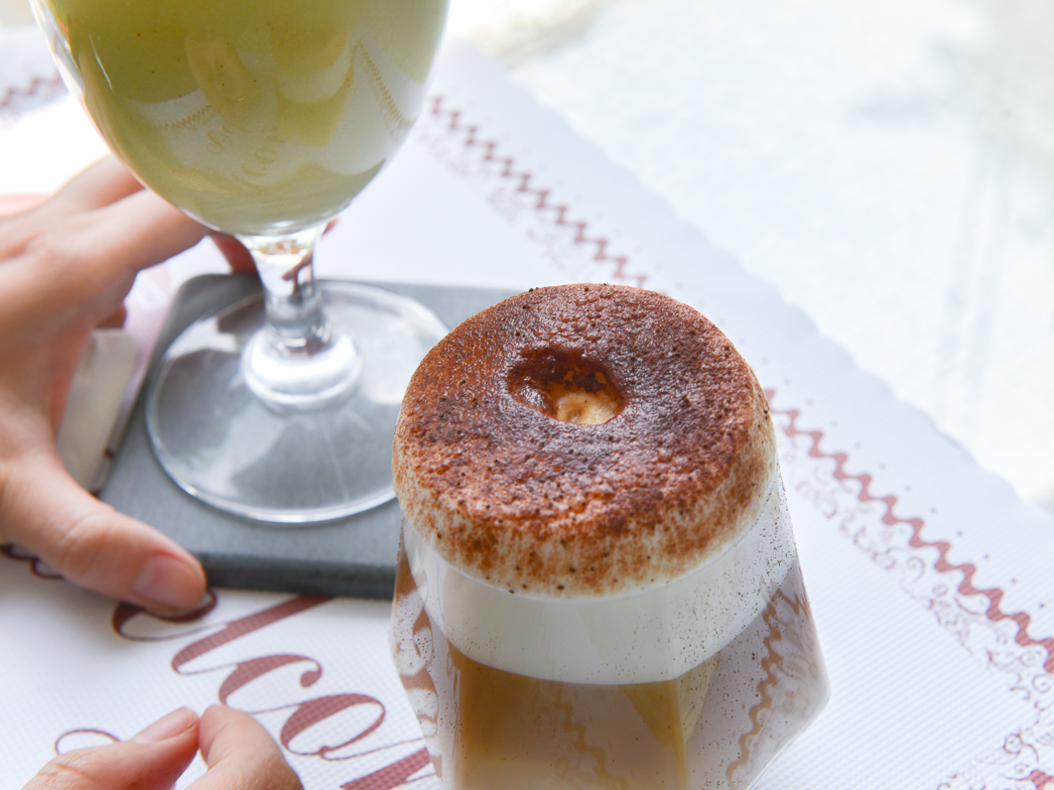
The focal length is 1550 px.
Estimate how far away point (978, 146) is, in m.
0.462
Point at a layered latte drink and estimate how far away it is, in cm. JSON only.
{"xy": [597, 574], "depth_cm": 24.8}
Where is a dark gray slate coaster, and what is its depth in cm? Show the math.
Pixel: (268, 542)
Edges: (214, 584), (384, 286)
Span in the image = sqrt((384 - 214)**2 + (584 - 286)**2) = 343 px
Physical span ~ 7.8 cm
Depth = focal length * physical span / span in the image = 1550 * 7.8 / 343 = 35.2 cm
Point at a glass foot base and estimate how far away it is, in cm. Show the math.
Pixel: (281, 432)
Edges: (157, 458), (445, 332)
Span in the image = sqrt((445 - 157)**2 + (458 - 332)**2) = 314 px
Physical span ~ 7.8 cm
Depth = focal length * physical span / span in the image = 1550 * 7.8 / 314 = 38.5 cm
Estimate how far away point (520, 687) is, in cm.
26.4
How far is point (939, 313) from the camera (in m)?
0.409
